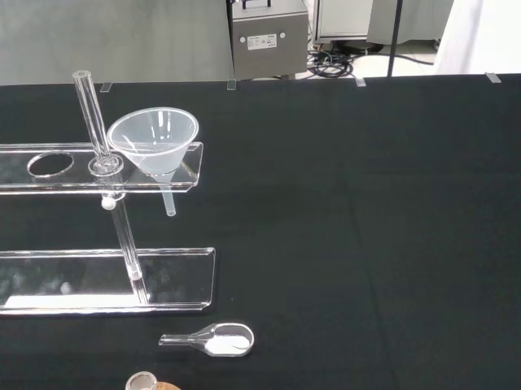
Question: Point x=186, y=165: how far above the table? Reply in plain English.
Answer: Its height is 7.4in.

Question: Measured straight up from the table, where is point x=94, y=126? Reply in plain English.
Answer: Its height is 9.1in.

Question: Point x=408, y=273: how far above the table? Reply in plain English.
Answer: Its height is 0.0in.

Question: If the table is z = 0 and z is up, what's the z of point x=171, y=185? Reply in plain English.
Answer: Its height is 7.1in.

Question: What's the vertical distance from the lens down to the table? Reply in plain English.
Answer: The camera is at 19.6in.

